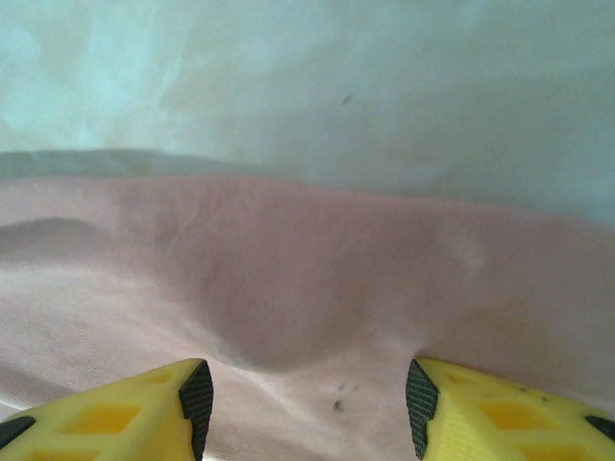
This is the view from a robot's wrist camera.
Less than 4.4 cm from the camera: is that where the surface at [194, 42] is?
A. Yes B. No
B
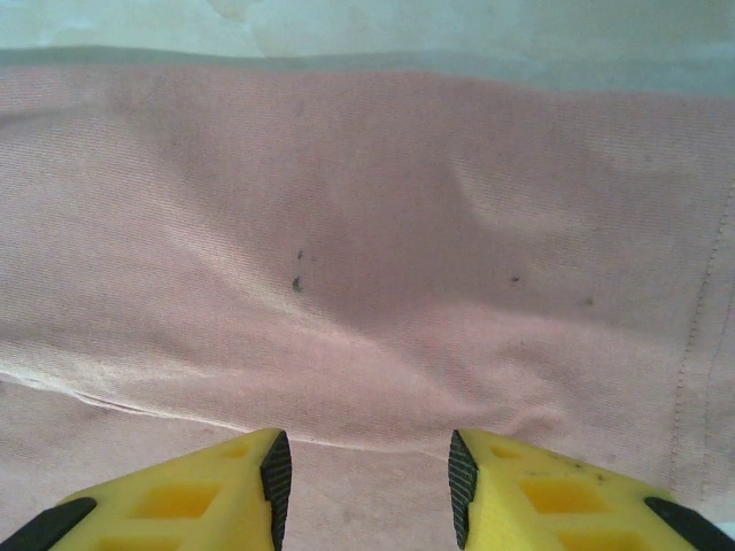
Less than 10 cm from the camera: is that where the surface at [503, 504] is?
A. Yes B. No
A
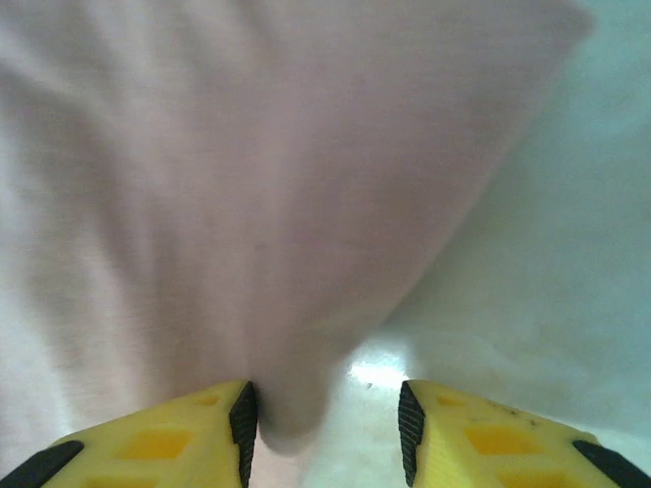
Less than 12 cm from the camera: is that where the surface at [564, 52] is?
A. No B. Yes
B
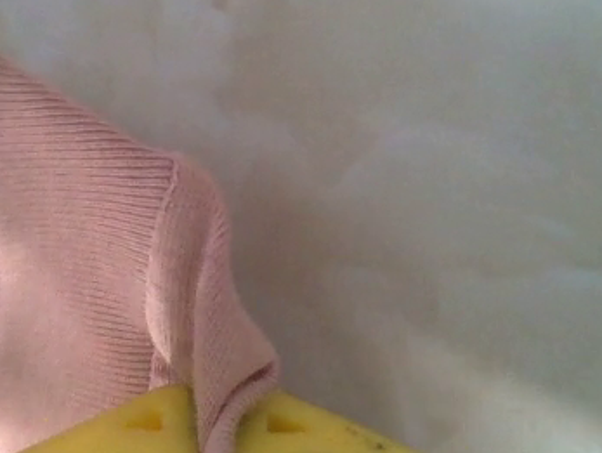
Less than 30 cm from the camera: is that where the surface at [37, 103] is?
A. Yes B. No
A
